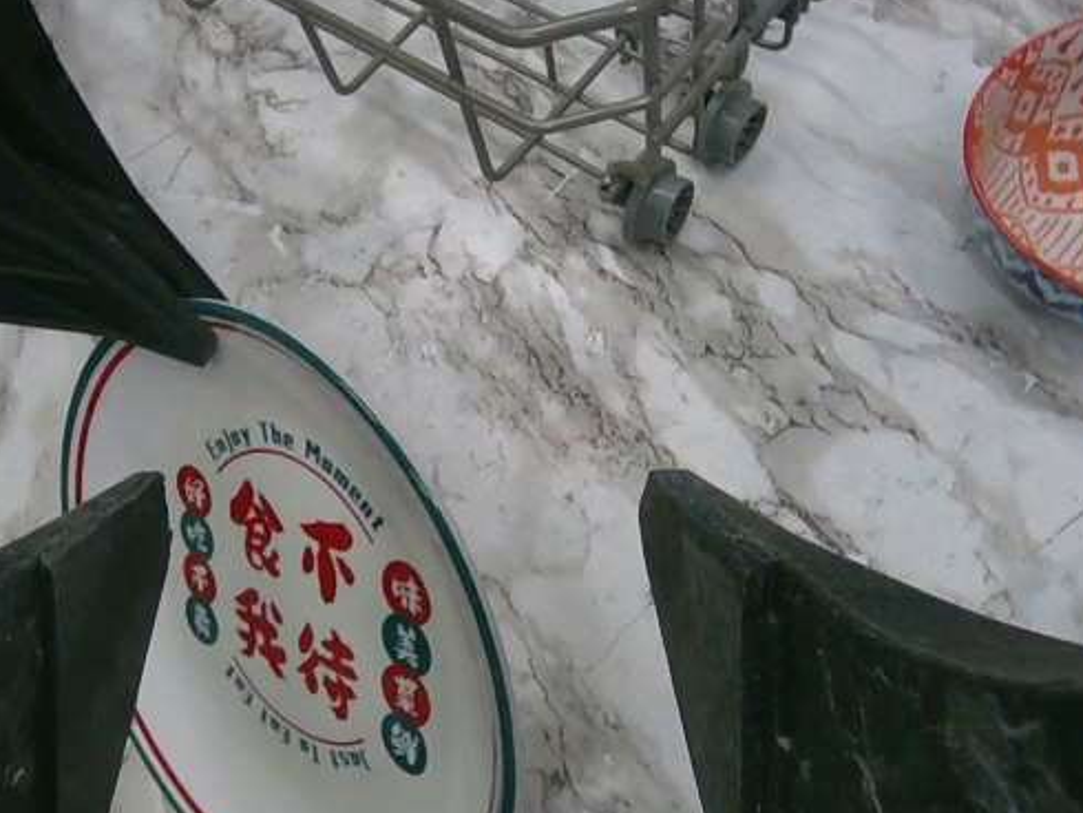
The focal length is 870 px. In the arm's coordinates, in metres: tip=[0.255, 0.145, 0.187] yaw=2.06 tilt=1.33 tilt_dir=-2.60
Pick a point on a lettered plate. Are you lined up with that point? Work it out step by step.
Lettered plate: pixel (321, 727)
Where the gripper would land, going straight down: (474, 576)
Gap right in the picture ~ -0.063 m
Gap up in the picture ~ -0.029 m
Picture right, in the arm's axes = (cos(yaw), sin(yaw)) = (cos(2.06), sin(2.06)) = (-0.470, 0.883)
Picture up, in the arm's axes = (-sin(yaw), cos(yaw)) = (-0.883, -0.470)
Move = gap right * picture right + gap up * picture up = -0.063 * (-0.470, 0.883) + (-0.029) * (-0.883, -0.470) = (0.055, -0.042) m
Target = tip + move = (0.255, 0.145) + (0.055, -0.042) = (0.310, 0.103) m
Length of the move = sqrt(0.055**2 + (-0.042)**2) = 0.069 m
Lined up (within 0.02 m)? 0.069 >= 0.02, so no
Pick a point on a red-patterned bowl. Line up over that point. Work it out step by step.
Red-patterned bowl: pixel (1057, 120)
Where the gripper would land, going straight down: (474, 576)
Gap right in the picture ~ 0.207 m
Gap up in the picture ~ 0.170 m
Picture right, in the arm's axes = (cos(yaw), sin(yaw)) = (cos(2.06), sin(2.06)) = (-0.470, 0.883)
Picture up, in the arm's axes = (-sin(yaw), cos(yaw)) = (-0.883, -0.470)
Move = gap right * picture right + gap up * picture up = 0.207 * (-0.470, 0.883) + 0.170 * (-0.883, -0.470) = (-0.247, 0.103) m
Target = tip + move = (0.255, 0.145) + (-0.247, 0.103) = (0.008, 0.248) m
Length of the move = sqrt((-0.247)**2 + 0.103**2) = 0.268 m
Already lined up (within 0.02 m)? 0.268 >= 0.02, so no
